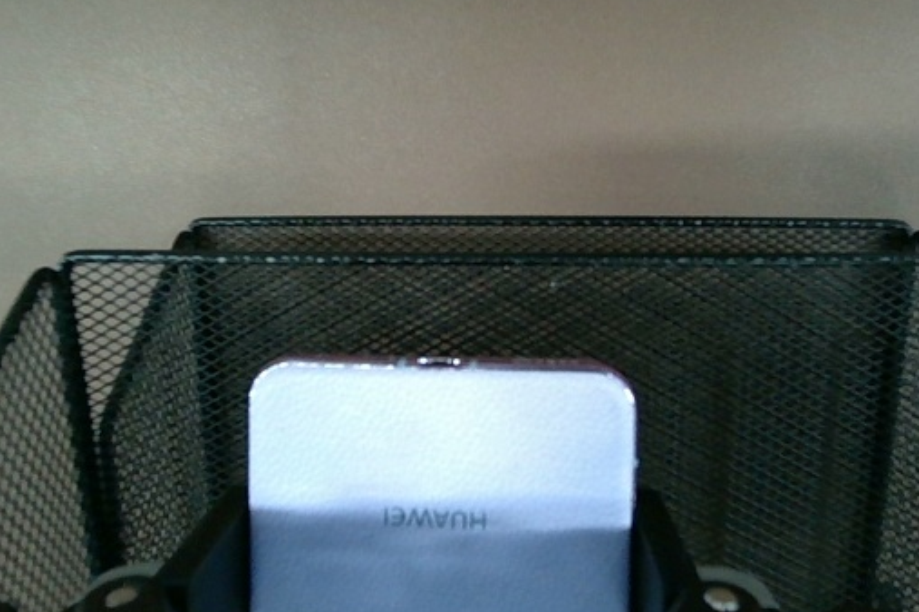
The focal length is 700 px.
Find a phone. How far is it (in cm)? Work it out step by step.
Location: (441, 500)
Opposite edges: (251, 524), (629, 524)
Apparent size = 629 - 251 = 378 px
Physical size ≈ 7.3 cm
Distance from the camera = focal length * physical size / apparent size = 700 * 7.3 / 378 = 13.5 cm
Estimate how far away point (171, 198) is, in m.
0.24
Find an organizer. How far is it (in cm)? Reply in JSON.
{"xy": [851, 390], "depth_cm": 24.2}
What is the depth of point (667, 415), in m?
0.25
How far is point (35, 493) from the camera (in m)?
0.16
